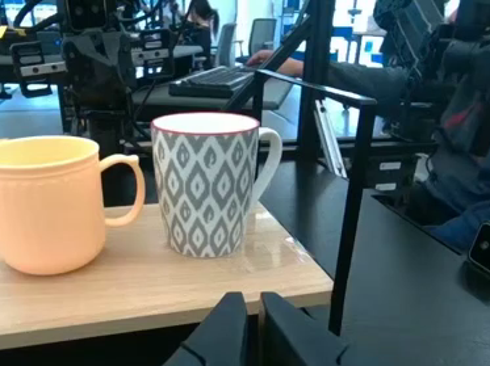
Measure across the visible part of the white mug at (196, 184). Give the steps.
True size ≈ 9.6 cm
Edge pixels: (156, 184), (267, 184)
Size in pixels = 267 - 156 = 111 px
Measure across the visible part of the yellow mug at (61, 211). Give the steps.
True size ≈ 11.2 cm
Edge pixels: (55, 135), (67, 271)
Size in pixels = √((67 - 55)² + (271 - 135)²) = 137 px
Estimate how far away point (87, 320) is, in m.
0.278
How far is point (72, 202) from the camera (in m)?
0.301
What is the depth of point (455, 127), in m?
0.786
